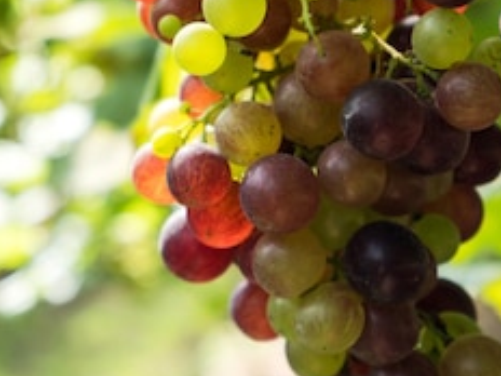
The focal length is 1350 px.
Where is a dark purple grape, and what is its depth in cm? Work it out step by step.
Pixel: (387, 264)
Endpoints: (344, 247), (435, 279)
Size in pixels = √((435 − 344)² + (279 − 247)²) = 96 px
True size ≈ 1.8 cm
Depth = focal length × true size ÷ size in pixels = 1350 × 1.8 ÷ 96 = 25.3 cm
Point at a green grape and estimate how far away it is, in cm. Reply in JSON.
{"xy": [478, 372], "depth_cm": 25.7}
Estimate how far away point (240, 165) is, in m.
0.252
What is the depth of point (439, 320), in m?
0.272
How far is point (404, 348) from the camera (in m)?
0.253
